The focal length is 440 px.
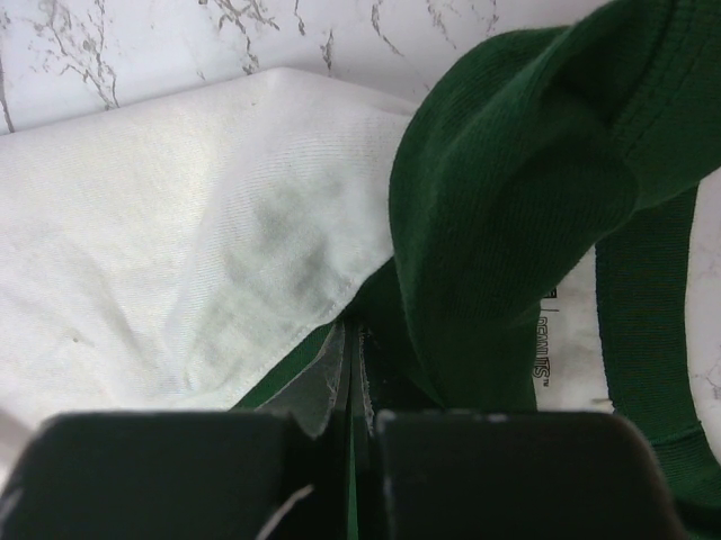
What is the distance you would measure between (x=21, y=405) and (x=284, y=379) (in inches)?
5.07

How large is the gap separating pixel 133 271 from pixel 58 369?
0.06 metres

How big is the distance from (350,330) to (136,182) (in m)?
0.09

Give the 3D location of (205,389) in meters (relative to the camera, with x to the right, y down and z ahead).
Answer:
(-0.059, 0.046, 0.169)

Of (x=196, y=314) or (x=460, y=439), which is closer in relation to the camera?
(x=460, y=439)

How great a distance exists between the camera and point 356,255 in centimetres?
13.9

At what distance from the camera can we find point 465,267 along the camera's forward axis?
0.355ft

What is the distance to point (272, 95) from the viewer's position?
130 mm

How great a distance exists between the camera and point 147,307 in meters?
0.16

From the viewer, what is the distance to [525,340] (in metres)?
0.14

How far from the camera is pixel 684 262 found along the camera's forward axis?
0.13m

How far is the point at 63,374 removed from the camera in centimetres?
18.1

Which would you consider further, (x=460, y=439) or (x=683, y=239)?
(x=683, y=239)

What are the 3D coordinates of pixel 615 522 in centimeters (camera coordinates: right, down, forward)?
(1.7, 1.7, 2.9)

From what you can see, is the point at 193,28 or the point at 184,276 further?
the point at 184,276

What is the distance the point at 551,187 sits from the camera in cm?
10.1

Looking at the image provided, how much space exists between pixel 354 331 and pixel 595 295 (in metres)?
0.07
